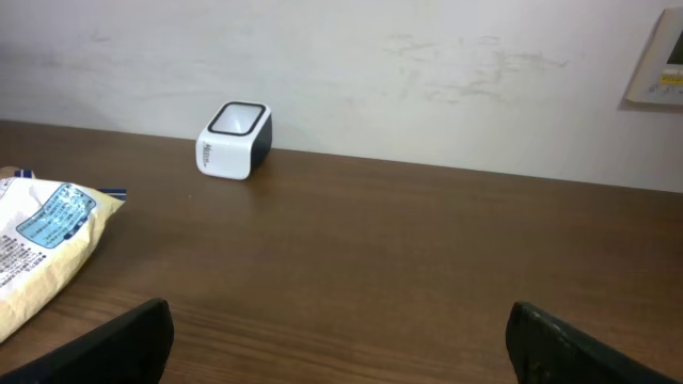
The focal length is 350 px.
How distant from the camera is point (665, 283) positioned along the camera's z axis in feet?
1.24

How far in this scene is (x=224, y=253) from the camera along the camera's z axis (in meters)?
0.38

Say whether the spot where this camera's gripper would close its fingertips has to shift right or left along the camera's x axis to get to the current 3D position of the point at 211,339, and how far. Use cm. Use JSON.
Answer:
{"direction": "left", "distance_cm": 10.5}

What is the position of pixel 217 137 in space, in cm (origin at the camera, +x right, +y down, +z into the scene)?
(-18.3, -8.1, 52.1)

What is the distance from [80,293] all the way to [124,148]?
14.87 inches

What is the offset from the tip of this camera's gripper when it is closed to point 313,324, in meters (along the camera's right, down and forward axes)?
(-0.022, 0.084, 0.210)

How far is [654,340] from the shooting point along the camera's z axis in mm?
309

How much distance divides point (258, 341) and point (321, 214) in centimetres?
20.4

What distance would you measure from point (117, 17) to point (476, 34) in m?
0.60

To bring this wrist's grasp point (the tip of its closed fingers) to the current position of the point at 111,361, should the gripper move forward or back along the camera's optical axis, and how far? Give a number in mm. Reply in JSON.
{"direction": "back", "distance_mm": 24}

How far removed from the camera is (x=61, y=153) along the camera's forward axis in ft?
1.94

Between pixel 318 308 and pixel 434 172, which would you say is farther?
pixel 434 172

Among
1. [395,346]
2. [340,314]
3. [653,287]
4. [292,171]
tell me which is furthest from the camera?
[292,171]

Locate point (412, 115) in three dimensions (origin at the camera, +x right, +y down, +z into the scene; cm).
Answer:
(12.6, -12.8, 58.9)

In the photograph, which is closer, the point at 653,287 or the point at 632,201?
the point at 653,287

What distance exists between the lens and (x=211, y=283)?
344mm

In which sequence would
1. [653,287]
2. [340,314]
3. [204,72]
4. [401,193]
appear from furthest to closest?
[204,72], [401,193], [653,287], [340,314]

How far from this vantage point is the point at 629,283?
375 mm

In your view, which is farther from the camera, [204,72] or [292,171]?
[204,72]

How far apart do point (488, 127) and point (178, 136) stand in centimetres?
57.4

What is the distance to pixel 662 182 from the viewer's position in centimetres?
57.4

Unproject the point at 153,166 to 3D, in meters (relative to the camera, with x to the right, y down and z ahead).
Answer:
(-0.303, -0.039, 0.564)

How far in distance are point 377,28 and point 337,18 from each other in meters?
0.06

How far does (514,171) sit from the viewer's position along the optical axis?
60.5cm

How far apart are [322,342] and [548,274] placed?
26.3cm

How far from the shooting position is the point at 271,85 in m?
0.60

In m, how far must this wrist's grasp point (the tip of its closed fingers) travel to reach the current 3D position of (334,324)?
0.23
